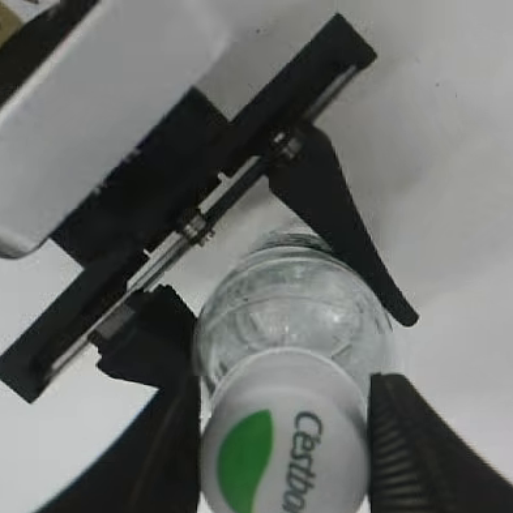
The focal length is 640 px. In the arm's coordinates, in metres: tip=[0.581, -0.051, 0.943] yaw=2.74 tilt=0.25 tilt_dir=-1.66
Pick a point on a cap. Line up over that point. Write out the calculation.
Cap: at (282, 467)
Where the gripper would land: (286, 423)
Offset right in the picture ≈ 0.000 m
Offset up in the picture ≈ -0.005 m
Picture right, in the arm's axes = (cos(yaw), sin(yaw)) = (cos(2.74), sin(2.74)) = (-0.920, 0.391)
Picture up, in the arm's axes = (-sin(yaw), cos(yaw)) = (-0.391, -0.920)
Move = offset right * picture right + offset up * picture up = 0.000 * (-0.920, 0.391) + (-0.005) * (-0.391, -0.920) = (0.002, 0.005) m
Goal = tip + move = (0.581, -0.051) + (0.002, 0.005) = (0.583, -0.046) m
Distance to move = sqrt(0.002^2 + 0.005^2) = 0.005 m
Lined up before the move (within 0.02 m)? 0.005 < 0.02, so yes
